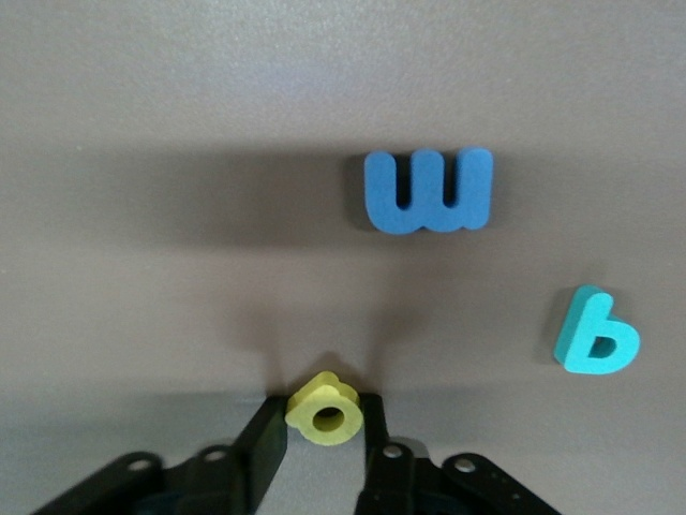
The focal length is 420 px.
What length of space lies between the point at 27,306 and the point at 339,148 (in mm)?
113

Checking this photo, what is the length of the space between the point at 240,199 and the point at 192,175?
15mm

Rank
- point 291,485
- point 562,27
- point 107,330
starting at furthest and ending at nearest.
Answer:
point 291,485
point 107,330
point 562,27

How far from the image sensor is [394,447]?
4.64 inches

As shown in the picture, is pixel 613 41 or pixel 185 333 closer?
pixel 613 41

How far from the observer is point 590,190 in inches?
5.06

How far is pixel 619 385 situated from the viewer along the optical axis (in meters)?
0.157

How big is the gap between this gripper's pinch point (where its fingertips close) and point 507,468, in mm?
80

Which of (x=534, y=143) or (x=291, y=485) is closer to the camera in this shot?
(x=534, y=143)

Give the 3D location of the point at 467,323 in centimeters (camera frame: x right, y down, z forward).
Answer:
(4.2, 2.1, 14.4)

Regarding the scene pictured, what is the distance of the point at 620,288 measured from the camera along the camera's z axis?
14.2 cm

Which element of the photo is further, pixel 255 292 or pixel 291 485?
pixel 291 485

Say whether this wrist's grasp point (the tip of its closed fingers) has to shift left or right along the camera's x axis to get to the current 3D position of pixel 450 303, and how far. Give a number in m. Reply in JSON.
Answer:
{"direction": "right", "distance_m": 0.046}

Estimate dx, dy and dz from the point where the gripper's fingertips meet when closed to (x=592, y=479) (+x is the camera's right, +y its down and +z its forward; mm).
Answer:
(115, 30, 11)

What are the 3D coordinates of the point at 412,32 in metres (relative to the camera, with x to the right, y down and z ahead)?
(0.018, -0.061, 0.110)

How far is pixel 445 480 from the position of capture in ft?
0.361

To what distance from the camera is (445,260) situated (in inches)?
5.30

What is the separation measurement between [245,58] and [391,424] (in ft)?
0.438

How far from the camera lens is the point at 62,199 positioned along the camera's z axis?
12.2 centimetres

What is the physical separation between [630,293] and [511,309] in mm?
42

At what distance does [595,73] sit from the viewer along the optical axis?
0.116 meters

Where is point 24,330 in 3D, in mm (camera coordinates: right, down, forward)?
(-107, 23, 137)

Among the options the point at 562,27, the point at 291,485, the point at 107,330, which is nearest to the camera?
the point at 562,27

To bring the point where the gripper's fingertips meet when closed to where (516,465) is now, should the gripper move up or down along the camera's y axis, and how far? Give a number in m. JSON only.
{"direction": "down", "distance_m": 0.021}

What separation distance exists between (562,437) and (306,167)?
5.73 inches

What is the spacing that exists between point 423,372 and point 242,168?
94 mm

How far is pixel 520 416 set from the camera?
0.526 ft
